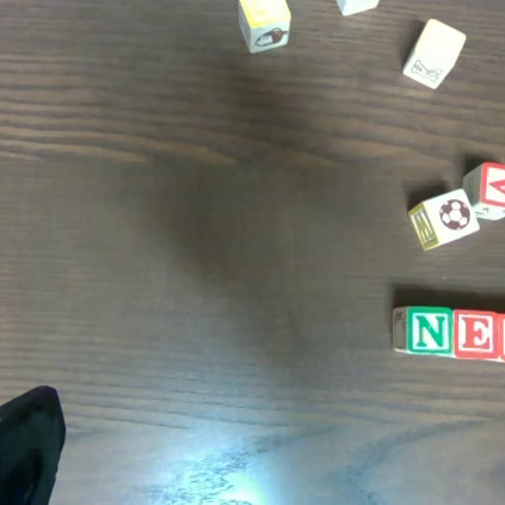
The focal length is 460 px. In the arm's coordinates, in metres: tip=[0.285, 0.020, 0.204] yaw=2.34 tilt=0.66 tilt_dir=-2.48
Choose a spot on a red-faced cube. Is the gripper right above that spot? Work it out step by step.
Red-faced cube: at (495, 181)
Where the gripper would land: (254, 366)
Error right in the image ~ 0.159 m
Error up in the image ~ 0.122 m
Image right, in the arm's axes = (cos(yaw), sin(yaw)) = (cos(2.34), sin(2.34)) = (-0.696, 0.718)
Image up, in the arm's axes = (-sin(yaw), cos(yaw)) = (-0.718, -0.696)
Move = error right * image right + error up * image up = 0.159 * (-0.696, 0.718) + 0.122 * (-0.718, -0.696) = (-0.198, 0.029) m
New position = tip + move = (0.285, 0.020) + (-0.198, 0.029) = (0.087, 0.049) m
Length of the move = sqrt((-0.198)**2 + 0.029**2) = 0.200 m
Lined up (within 0.02 m)? 0.200 >= 0.02, so no
